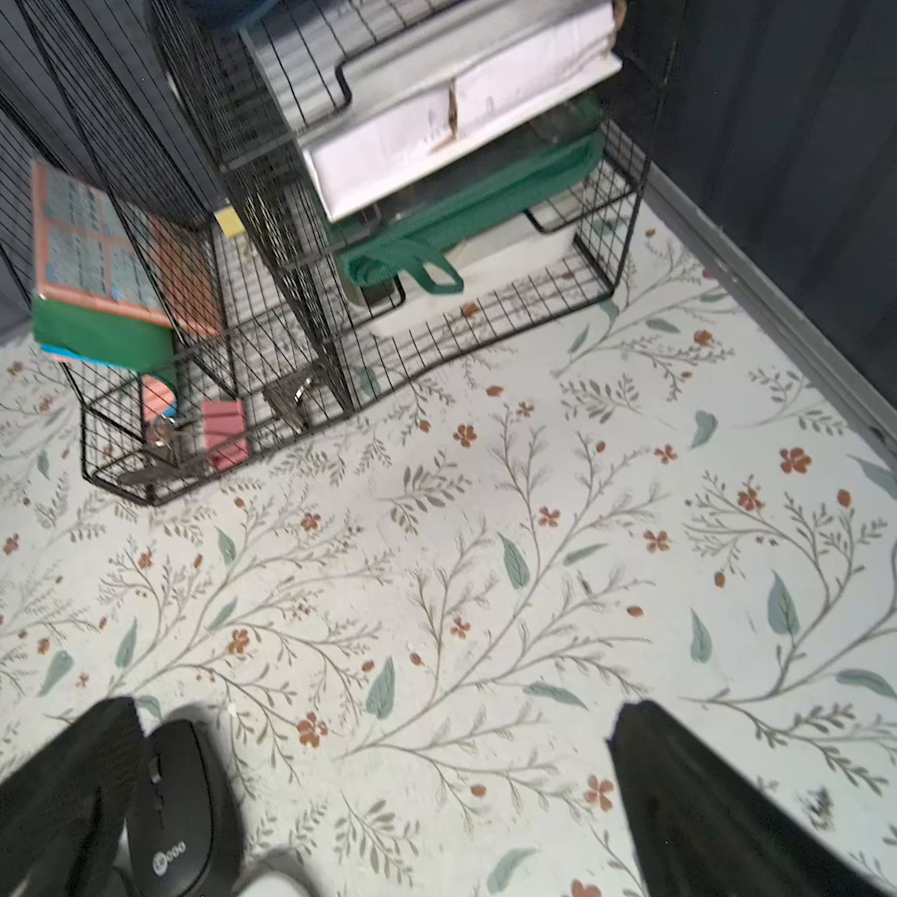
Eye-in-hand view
Q1. Lateral offset, tool tip to the black mouse? Tell me briefly.
A1. Approximately 114 millimeters to the left.

Q2. In image space from the wrist cam, does the gripper go up or down toward the black mouse? Answer in a sentence.
A2. It has to go down to point at the black mouse.

Q3. Along the approach axis only, how far from the fingertips to the black mouse? Tell me briefly.
A3. Something like 98 millimeters.

